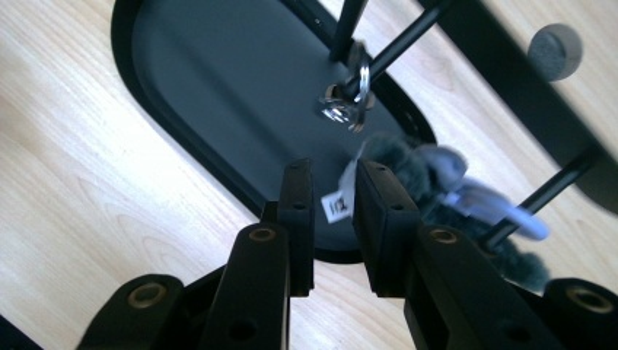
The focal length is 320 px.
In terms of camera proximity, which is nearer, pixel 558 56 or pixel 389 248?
pixel 389 248

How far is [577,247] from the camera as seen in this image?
0.298m

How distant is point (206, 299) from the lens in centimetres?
6.6

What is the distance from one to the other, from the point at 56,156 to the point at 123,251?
0.329 feet

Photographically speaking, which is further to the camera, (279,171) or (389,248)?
(279,171)

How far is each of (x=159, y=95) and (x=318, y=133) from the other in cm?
14.1

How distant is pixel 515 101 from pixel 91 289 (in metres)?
0.343

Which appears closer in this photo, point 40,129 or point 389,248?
point 389,248

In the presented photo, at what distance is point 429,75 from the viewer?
28.0 cm

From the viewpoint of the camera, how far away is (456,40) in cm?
10.0

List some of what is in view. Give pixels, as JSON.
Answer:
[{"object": "furry grey plush keychain", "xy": [429, 175]}]

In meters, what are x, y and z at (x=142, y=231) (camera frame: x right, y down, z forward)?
(-0.148, 0.050, 0.281)

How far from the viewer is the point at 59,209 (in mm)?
277

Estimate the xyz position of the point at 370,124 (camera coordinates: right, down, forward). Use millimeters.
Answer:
(55, -44, 278)

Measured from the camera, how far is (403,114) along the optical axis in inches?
10.79

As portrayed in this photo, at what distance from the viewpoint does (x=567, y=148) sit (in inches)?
3.83

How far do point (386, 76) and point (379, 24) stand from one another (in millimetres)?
50

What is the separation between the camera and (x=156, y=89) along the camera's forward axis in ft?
0.888
